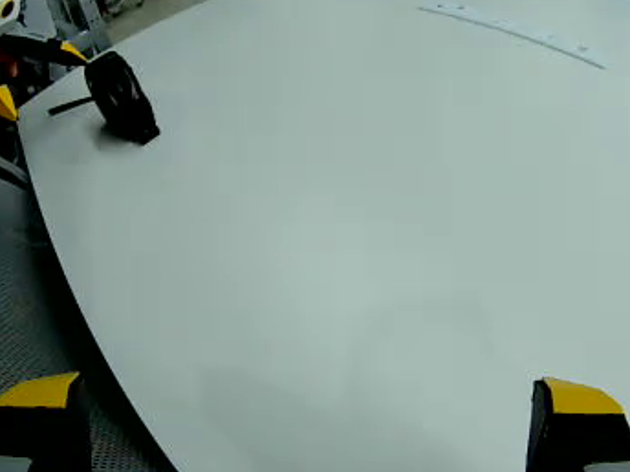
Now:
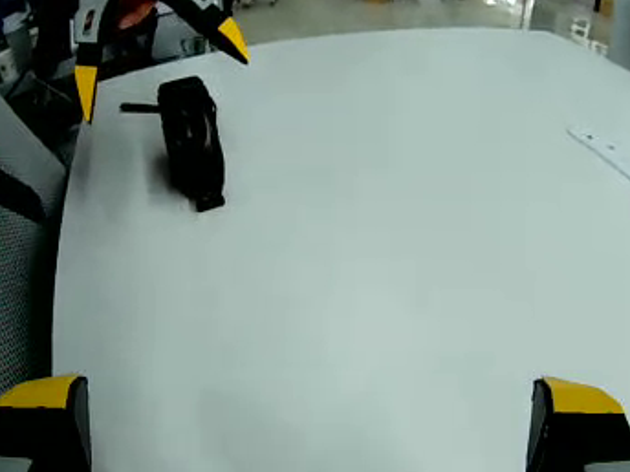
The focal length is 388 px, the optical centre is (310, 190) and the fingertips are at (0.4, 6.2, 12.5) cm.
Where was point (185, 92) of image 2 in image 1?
[107, 63]
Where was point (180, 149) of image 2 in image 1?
[115, 104]
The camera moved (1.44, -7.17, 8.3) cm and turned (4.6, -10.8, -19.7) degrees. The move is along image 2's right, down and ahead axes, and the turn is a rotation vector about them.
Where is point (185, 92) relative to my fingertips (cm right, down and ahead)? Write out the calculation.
In image 1: (107, 63)
Lens distortion: too large to triangulate
Estimated depth ≈ 31.8 cm
Right of the camera ≈ -10.8 cm
Down from the camera ≈ -8.5 cm
From the fingertips = (right, down, depth) − fingertips = (-10.8, -8.5, 31.8) − (0.4, 6.2, 12.5) = (-11.2, -14.7, 19.3) cm
Is that point where the fingertips would close? no
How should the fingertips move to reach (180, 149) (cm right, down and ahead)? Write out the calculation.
In image 1: (115, 104)
Lens distortion: too large to triangulate
Estimated depth ≈ 31.6 cm
Right of the camera ≈ -11.0 cm
Down from the camera ≈ -3.5 cm
From the fingertips = (right, down, depth) − fingertips = (-11.0, -3.5, 31.6) − (0.4, 6.2, 12.5) = (-11.4, -9.7, 19.1) cm
Is that point where the fingertips would close? no
